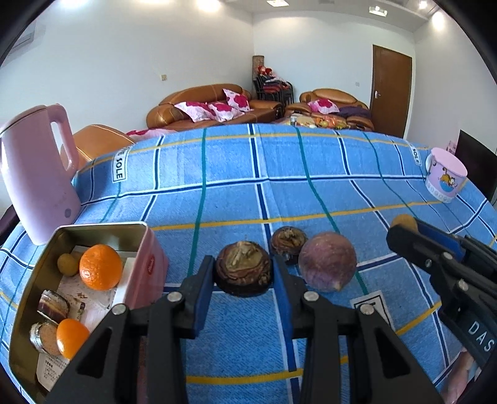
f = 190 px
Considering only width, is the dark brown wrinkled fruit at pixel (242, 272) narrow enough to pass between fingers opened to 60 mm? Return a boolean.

true

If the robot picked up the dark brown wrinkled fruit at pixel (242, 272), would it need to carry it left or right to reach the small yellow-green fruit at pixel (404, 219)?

right

